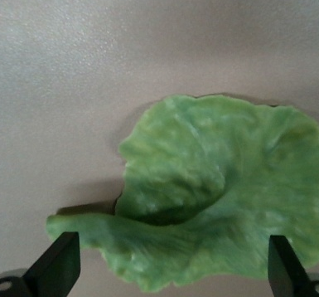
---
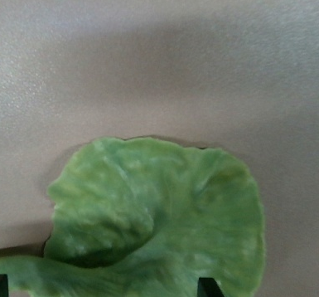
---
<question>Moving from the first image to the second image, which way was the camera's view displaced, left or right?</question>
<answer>Right.</answer>
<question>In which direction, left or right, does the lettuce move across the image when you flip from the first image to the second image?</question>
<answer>Left.</answer>
